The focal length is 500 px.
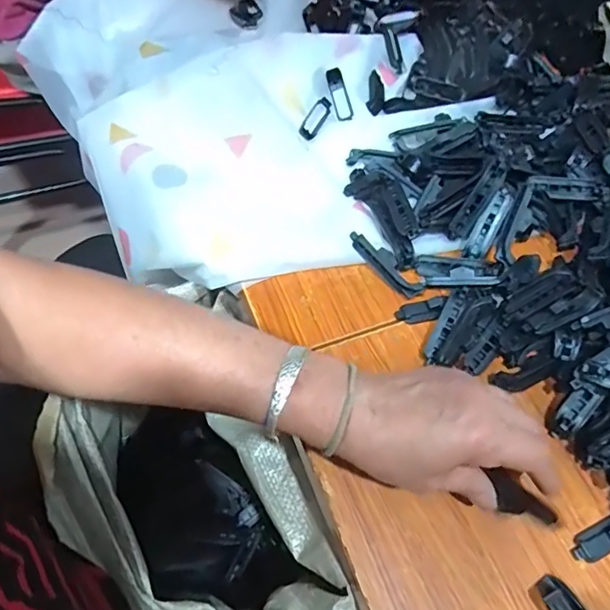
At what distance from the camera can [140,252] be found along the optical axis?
46.4 cm

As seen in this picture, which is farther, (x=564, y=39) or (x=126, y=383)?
(x=564, y=39)

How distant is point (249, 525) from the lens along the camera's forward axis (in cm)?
54.6

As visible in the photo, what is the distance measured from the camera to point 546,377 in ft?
1.305

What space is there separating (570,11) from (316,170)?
439 millimetres

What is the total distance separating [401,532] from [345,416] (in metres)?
0.110

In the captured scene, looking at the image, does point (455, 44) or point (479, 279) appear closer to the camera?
point (479, 279)

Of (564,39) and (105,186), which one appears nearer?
(105,186)

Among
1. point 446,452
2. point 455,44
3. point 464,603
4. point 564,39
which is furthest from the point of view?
point 564,39

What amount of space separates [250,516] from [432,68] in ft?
1.742

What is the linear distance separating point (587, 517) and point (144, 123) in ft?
1.627

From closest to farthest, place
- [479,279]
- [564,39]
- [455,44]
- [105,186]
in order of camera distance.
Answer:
[479,279], [105,186], [455,44], [564,39]

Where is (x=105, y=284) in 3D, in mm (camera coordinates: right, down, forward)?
(-119, -12, 299)

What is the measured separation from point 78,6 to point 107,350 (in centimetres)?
47.8

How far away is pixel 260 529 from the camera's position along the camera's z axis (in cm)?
56.7

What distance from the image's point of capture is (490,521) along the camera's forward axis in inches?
13.56

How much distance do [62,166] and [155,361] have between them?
2.488ft

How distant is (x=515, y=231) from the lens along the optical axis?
1.364ft

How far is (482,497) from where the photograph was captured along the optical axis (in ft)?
1.034

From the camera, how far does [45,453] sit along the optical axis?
0.389 metres

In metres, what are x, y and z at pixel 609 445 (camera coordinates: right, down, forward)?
(0.212, 0.098, 0.348)

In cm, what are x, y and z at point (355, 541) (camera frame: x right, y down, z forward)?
(3.4, 15.7, 33.2)

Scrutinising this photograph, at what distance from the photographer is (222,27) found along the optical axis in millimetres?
578
